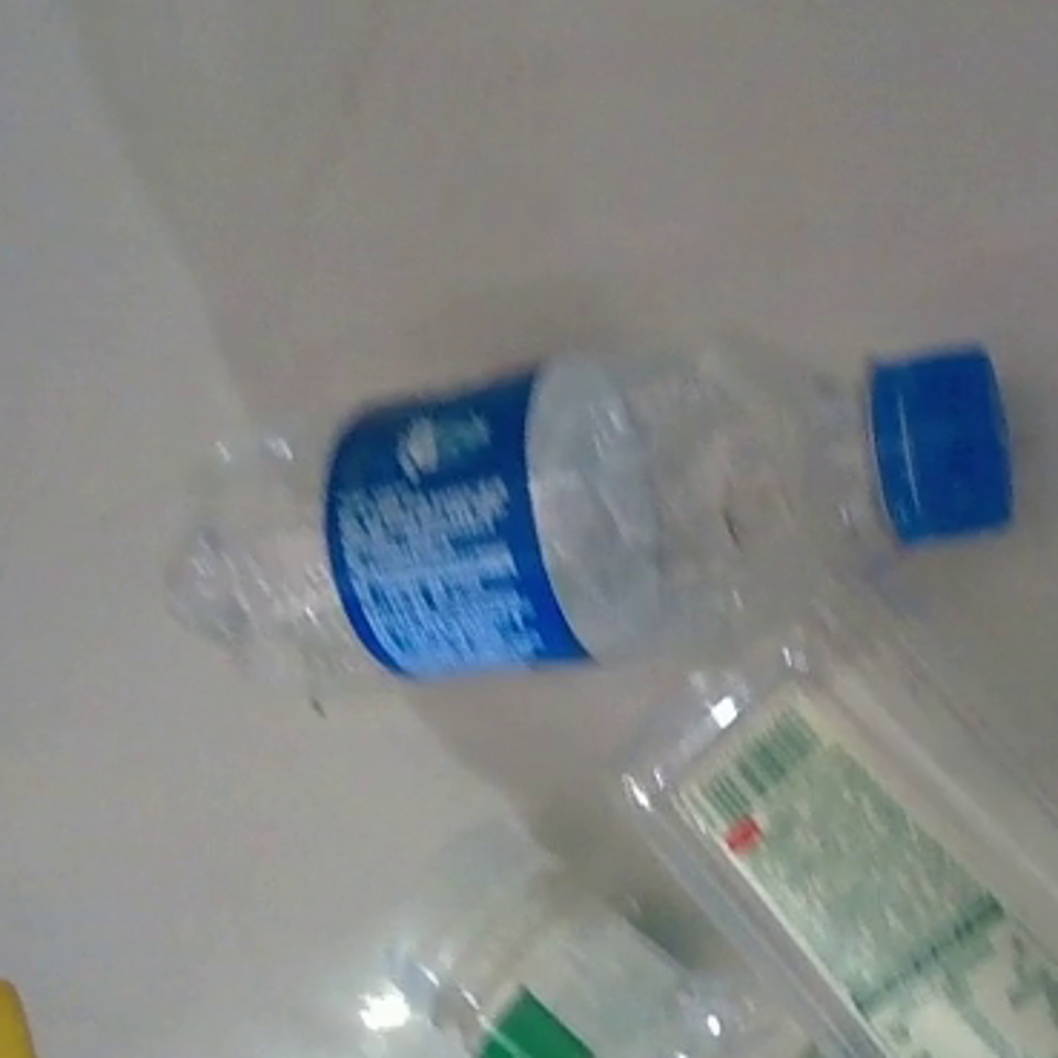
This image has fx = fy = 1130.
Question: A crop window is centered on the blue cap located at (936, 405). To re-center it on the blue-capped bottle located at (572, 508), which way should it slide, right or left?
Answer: Left

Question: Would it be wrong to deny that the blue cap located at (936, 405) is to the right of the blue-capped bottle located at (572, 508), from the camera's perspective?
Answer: Yes

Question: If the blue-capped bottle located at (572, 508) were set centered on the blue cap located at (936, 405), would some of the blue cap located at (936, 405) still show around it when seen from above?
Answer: No

